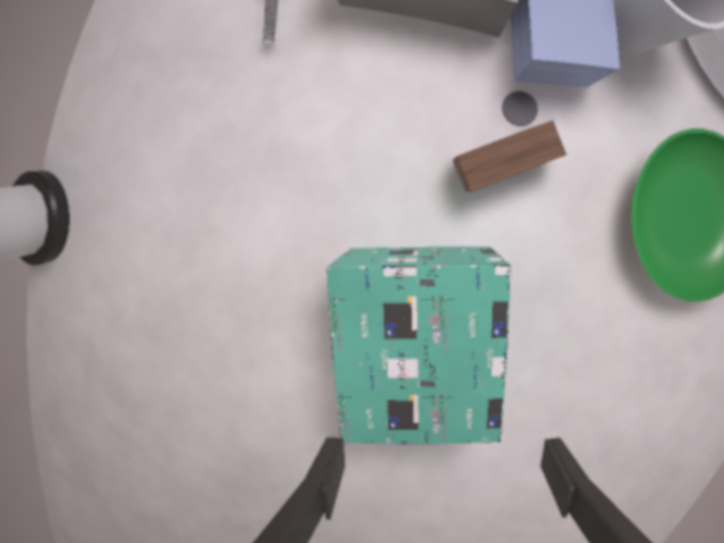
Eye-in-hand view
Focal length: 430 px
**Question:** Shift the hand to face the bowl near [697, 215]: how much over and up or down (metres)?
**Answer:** right 0.207 metres, then up 0.088 metres

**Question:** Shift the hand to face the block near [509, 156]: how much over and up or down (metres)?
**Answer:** right 0.044 metres, then up 0.118 metres

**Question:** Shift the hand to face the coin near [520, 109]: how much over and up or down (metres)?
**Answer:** right 0.059 metres, then up 0.156 metres

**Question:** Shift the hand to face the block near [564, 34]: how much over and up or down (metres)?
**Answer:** right 0.075 metres, then up 0.193 metres

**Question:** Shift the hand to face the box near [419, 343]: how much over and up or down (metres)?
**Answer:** left 0.009 metres, then up 0.013 metres

